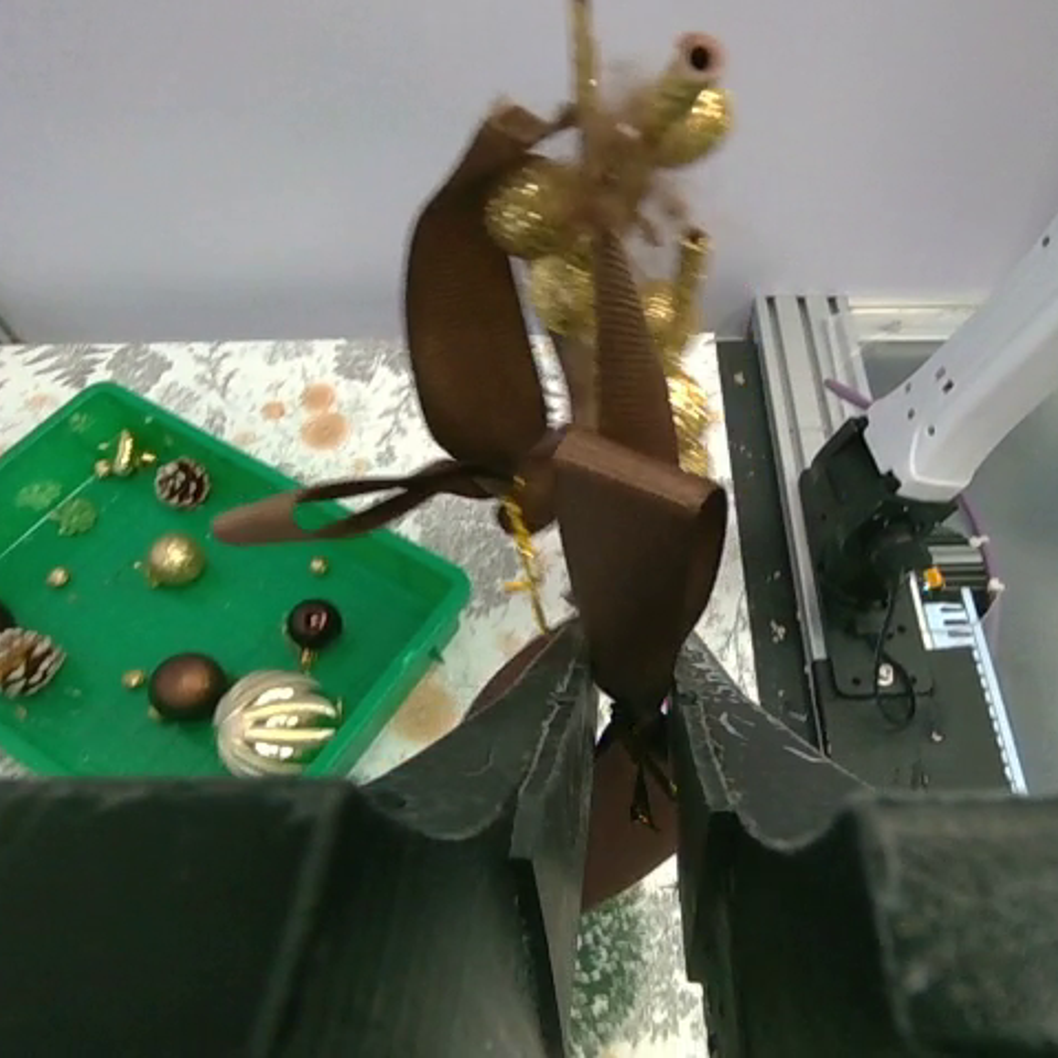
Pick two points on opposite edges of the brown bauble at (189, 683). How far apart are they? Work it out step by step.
Real span ≈ 4.3 cm
Opposite edges: (189, 653), (189, 719)
Span in pixels = 719 - 653 = 66 px
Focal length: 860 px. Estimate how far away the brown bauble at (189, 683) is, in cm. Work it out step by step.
Depth = focal length · real span / span in pixels = 860 · 4.3 / 66 = 56.0 cm
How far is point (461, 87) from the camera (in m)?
0.646
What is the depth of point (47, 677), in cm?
58.3
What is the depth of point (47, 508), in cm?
67.3
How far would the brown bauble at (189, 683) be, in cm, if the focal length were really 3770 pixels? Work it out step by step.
Depth = focal length · real span / span in pixels = 3770 · 4.3 / 66 = 245.6 cm
